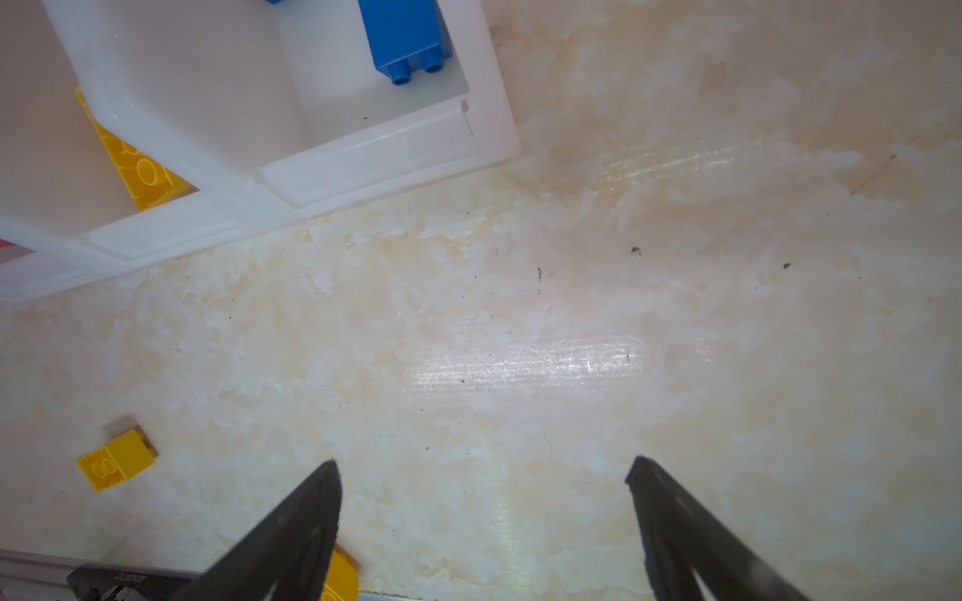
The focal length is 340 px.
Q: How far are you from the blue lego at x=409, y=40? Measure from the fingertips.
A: Estimated at 15.6 cm.
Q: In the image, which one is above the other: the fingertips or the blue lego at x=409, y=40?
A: In the image, the blue lego at x=409, y=40 is above the fingertips.
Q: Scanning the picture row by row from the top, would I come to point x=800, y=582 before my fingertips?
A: No.
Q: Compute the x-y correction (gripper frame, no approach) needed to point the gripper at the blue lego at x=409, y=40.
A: It's 2.9 cm left and 11.0 cm up.
